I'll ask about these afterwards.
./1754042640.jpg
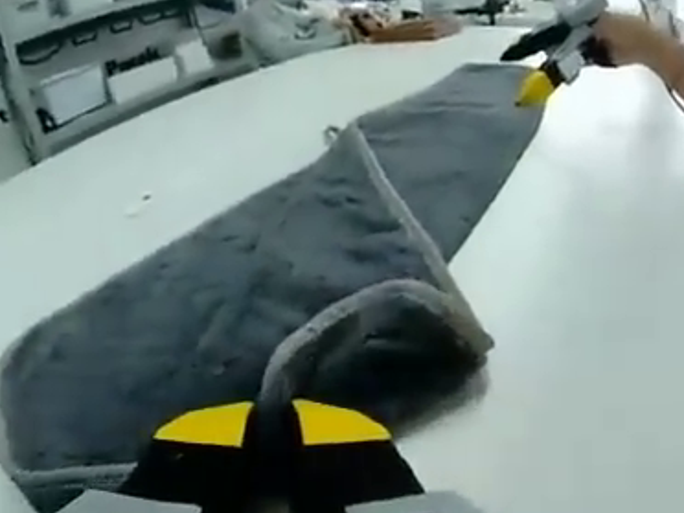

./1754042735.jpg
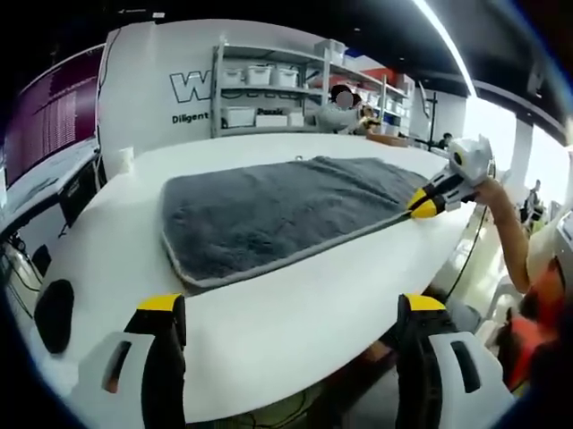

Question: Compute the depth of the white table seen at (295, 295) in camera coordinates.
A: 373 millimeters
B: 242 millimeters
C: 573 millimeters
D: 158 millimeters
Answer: D

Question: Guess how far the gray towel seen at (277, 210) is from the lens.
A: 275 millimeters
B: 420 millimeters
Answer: A

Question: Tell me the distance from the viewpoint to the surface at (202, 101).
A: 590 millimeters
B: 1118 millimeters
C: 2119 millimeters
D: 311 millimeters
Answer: C

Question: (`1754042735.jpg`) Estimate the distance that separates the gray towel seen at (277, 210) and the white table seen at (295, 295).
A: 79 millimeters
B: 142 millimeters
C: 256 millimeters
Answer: B

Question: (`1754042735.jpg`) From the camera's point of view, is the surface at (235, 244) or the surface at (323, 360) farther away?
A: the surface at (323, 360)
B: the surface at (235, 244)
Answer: B

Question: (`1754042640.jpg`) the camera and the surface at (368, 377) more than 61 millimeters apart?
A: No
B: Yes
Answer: B

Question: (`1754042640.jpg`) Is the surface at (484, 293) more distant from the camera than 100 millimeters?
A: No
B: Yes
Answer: B

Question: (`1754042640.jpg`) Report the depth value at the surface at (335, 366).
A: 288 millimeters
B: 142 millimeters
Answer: B

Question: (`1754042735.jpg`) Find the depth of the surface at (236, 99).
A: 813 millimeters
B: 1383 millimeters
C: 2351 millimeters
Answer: C

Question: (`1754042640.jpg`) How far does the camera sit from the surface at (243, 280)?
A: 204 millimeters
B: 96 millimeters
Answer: A

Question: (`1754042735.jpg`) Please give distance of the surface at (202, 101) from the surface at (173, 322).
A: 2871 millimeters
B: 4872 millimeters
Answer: A

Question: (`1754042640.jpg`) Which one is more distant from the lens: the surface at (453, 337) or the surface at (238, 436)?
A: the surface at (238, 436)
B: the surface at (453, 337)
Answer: B

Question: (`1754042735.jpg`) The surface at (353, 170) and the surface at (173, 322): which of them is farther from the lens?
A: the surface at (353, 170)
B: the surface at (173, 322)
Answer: A

